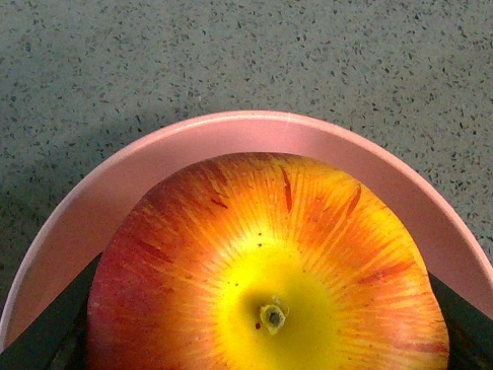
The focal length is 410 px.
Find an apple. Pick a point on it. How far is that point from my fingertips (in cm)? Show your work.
Where the fingertips would meet: pixel (242, 258), depth ≈ 10.2 cm
Apple: pixel (260, 283), depth ≈ 7.0 cm
Forward = object depth − fingertip depth = 7.0 − 10.2 = -3.2 cm
Right of the fingertips ≈ 0.0 cm
Down from the fingertips ≈ -0.2 cm
Straight-line distance = √(forward² + right² + down²) = √((-3.2)² + 0.0² + (-0.2)²) = 3.2 cm
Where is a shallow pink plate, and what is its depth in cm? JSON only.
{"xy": [122, 172], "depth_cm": 11.5}
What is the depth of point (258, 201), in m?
0.07
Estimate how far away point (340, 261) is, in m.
0.07
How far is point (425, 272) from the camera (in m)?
0.07
